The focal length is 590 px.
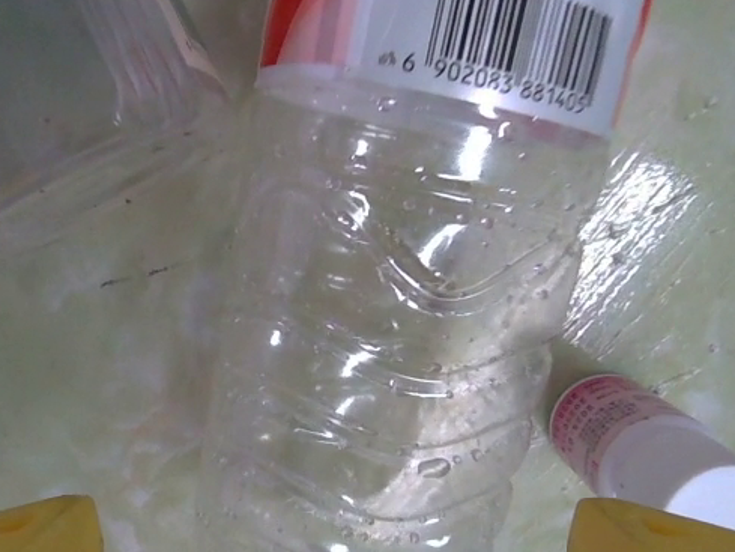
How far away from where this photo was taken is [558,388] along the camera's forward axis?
0.16 meters

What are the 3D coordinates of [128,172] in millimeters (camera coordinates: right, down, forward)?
(-60, -26, 144)

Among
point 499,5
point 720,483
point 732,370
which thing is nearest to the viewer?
point 499,5

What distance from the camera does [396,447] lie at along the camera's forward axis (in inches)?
3.84

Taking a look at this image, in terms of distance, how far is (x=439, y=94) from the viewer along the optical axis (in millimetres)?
86

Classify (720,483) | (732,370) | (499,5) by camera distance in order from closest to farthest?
(499,5)
(720,483)
(732,370)

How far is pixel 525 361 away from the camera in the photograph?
4.01 inches

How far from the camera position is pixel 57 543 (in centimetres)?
7.6

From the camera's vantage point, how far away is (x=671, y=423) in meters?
0.13

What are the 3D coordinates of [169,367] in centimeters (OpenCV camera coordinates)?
(-5.3, 2.5, 15.4)

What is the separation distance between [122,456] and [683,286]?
0.16 metres

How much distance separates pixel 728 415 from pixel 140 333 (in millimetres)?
163

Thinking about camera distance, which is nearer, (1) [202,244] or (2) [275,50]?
(2) [275,50]

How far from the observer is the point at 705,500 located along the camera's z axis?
0.379 ft

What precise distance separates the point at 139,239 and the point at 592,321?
121 mm

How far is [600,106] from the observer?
9.4 cm

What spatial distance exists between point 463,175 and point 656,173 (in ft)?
0.29

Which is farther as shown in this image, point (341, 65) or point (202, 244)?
point (202, 244)

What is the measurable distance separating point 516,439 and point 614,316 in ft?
0.23

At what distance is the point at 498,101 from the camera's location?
0.09 metres

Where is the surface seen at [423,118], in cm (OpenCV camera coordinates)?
(0.8, -2.3, 8.7)

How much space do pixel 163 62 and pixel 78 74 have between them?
0.82 inches

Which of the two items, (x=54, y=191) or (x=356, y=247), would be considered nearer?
(x=356, y=247)
